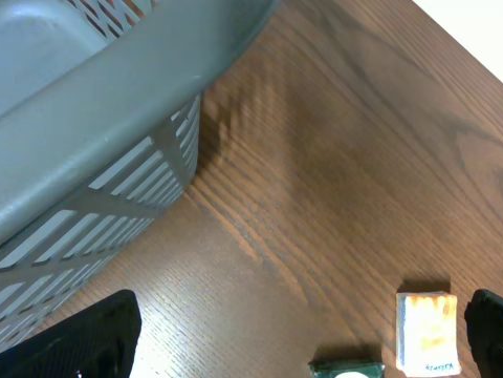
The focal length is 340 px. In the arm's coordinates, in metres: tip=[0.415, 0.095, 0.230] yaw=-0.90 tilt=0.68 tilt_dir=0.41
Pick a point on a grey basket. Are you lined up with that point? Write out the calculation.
Grey basket: pixel (80, 152)
Going straight down, the gripper lands at: (246, 272)
Offset right in the image ~ -0.054 m
Offset up in the image ~ 0.038 m
Image right, in the arm's axes = (cos(yaw), sin(yaw)) = (cos(-0.90), sin(-0.90)) = (0.622, -0.783)
Image up, in the arm's axes = (-sin(yaw), cos(yaw)) = (0.783, 0.622)
Move = offset right * image right + offset up * image up = -0.054 * (0.622, -0.783) + 0.038 * (0.783, 0.622) = (-0.004, 0.066) m
New position = tip + move = (0.415, 0.095) + (-0.004, 0.066) = (0.411, 0.161) m
Distance to move = sqrt((-0.004)**2 + 0.066**2) = 0.066 m
Lined up (within 0.02 m)? 0.066 >= 0.02, so no
